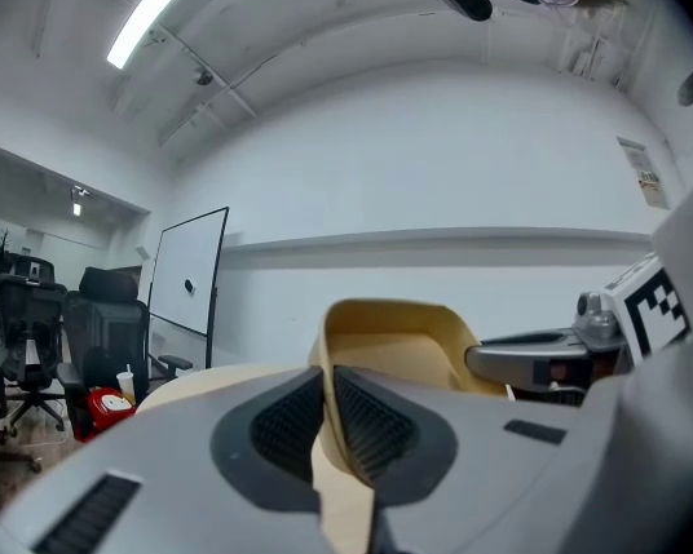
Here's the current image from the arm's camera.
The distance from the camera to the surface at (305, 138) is 1.319m.
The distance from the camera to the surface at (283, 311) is 1.255m.
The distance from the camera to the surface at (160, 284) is 1.354m.
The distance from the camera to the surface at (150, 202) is 1.787m.
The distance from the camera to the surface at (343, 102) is 1.285m.
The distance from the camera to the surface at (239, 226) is 1.347m.
